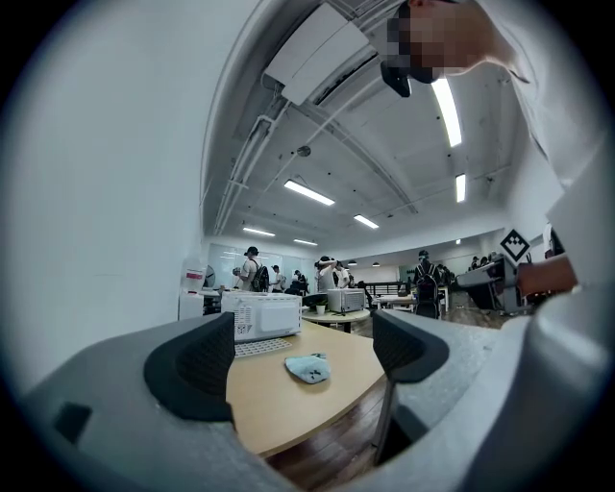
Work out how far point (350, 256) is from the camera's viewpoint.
239 inches

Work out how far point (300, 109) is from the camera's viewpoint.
66 inches

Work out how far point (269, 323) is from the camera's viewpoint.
28 inches

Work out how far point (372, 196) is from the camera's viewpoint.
162 inches

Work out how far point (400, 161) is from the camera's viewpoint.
102 inches

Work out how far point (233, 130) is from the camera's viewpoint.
76 inches

